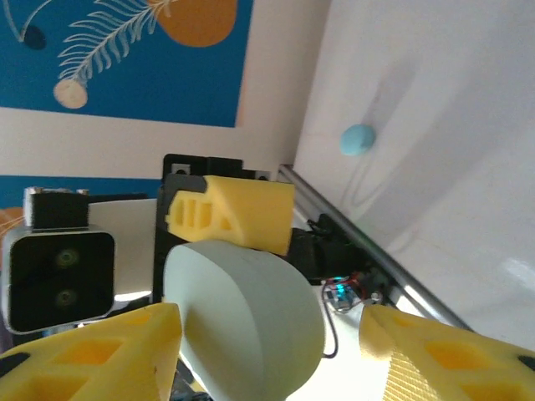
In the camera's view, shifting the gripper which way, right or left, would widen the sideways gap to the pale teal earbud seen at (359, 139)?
left
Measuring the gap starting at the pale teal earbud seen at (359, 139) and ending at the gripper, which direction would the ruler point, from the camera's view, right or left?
left
